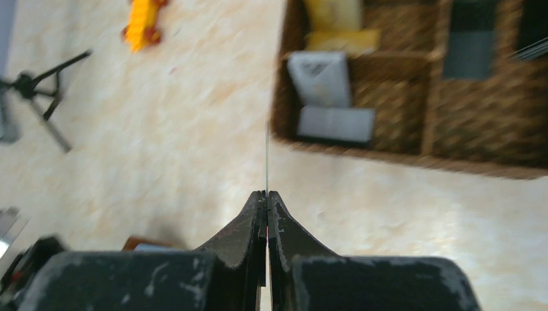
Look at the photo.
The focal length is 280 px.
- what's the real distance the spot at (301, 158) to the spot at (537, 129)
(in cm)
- Approximately 24.3 cm
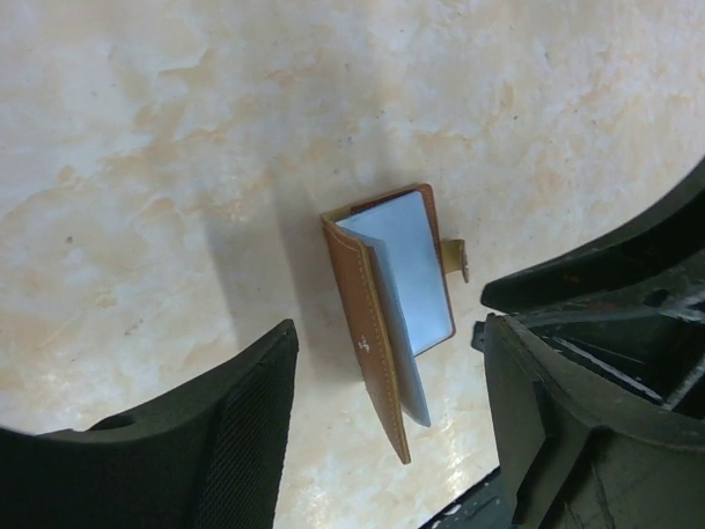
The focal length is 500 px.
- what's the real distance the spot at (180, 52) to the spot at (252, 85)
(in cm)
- Approximately 3.4 cm
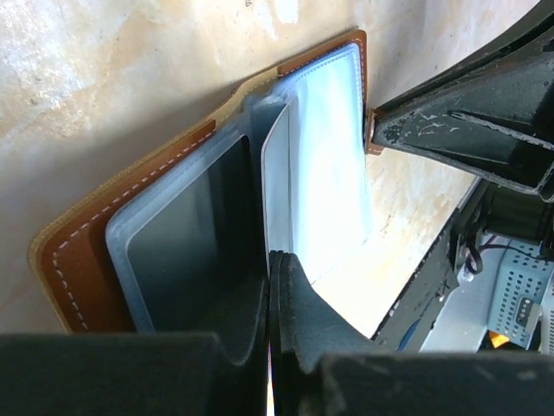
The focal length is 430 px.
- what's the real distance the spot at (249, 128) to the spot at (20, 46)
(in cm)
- Approximately 6.9 cm
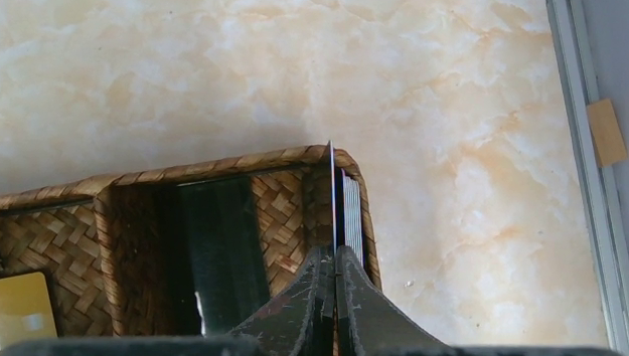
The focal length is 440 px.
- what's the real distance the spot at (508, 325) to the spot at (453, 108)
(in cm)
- Approximately 14.7 cm
